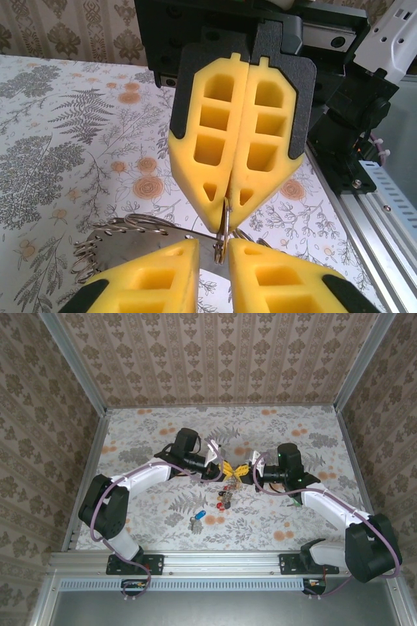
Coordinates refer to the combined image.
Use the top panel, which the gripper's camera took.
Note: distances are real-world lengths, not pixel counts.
A straight line from point (97, 159) to point (171, 180) would be 11.0cm long.
From the lens, point (146, 268) is about 7.1cm away.
With point (286, 178) set to zero depth, point (373, 163) sits at 34.4cm.
distance from point (182, 249) to point (146, 268) is roughly 1.4cm
Point (286, 178) and point (373, 163) sit about 42.9cm from each other.
